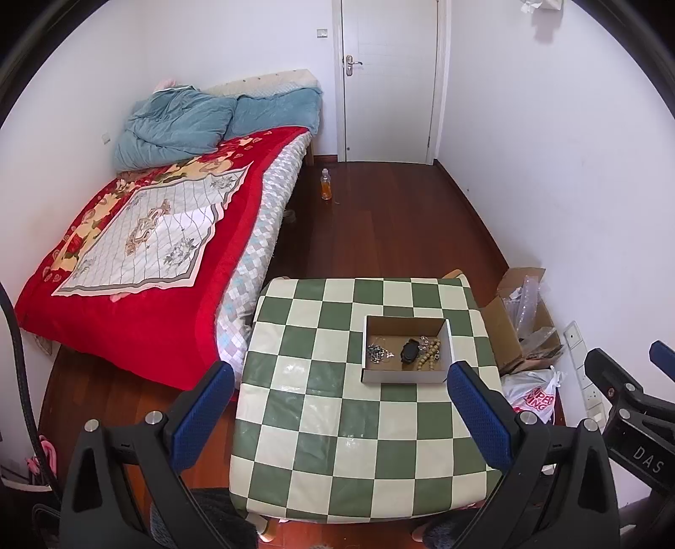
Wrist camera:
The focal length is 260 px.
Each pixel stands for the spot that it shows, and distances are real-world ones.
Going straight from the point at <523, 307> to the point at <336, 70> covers 2.13 m.
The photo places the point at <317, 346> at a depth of 0.56 m.
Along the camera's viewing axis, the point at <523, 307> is 0.91 m out.
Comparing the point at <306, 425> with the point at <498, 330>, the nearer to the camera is the point at <306, 425>.
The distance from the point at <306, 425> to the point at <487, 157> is 1.70 m.
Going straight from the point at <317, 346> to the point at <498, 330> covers 0.76 m.
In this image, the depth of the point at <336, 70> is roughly 1.57 m.
